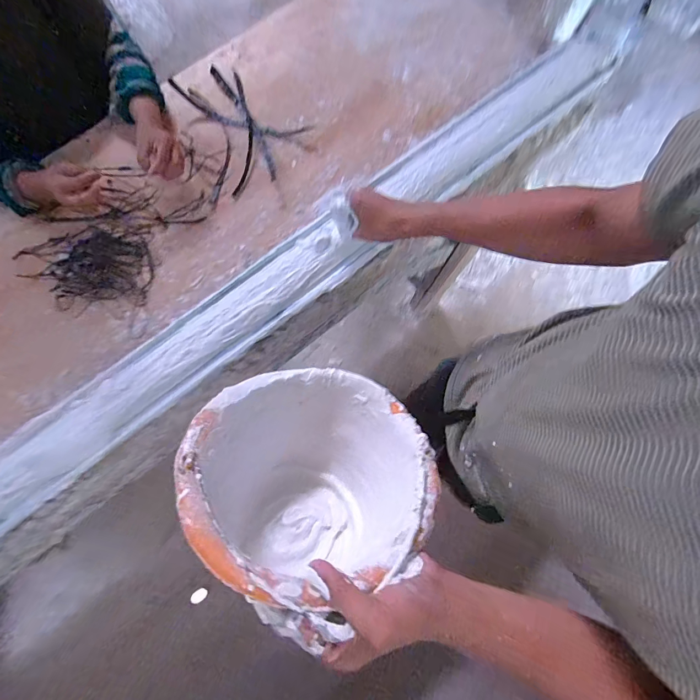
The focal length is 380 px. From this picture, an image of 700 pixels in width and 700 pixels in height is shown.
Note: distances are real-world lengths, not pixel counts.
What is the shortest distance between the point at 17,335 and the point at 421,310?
4.036 ft

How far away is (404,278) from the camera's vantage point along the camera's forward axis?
1.49m

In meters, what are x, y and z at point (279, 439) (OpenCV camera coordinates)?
(-0.091, 0.116, 0.495)

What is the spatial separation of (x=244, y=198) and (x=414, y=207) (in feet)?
1.23

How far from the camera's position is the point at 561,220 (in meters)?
0.42

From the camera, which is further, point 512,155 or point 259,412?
point 512,155

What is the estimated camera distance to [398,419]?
0.45 metres

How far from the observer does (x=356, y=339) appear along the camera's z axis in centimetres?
152.5

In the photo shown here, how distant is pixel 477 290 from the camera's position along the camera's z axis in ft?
4.84

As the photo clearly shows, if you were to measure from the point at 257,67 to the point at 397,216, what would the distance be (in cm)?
52.9

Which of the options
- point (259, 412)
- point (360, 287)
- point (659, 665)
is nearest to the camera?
point (659, 665)

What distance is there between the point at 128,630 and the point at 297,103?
6.065ft

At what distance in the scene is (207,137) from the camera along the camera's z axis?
2.497ft

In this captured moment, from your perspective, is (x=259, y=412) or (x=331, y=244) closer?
(x=259, y=412)

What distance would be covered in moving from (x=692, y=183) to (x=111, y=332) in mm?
782

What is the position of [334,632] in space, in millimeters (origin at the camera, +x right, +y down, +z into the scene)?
(-11, 201, 271)

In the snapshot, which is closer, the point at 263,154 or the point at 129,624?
the point at 263,154

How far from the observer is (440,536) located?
78.9 cm

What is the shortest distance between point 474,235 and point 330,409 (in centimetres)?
29.3

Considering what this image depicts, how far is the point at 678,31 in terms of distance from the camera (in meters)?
1.79

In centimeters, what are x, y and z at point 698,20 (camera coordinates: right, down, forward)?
(160.3, -151.9, 175.5)

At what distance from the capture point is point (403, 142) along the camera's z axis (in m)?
0.77

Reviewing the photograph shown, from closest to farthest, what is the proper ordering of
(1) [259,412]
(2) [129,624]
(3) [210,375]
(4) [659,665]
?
1. (4) [659,665]
2. (1) [259,412]
3. (3) [210,375]
4. (2) [129,624]
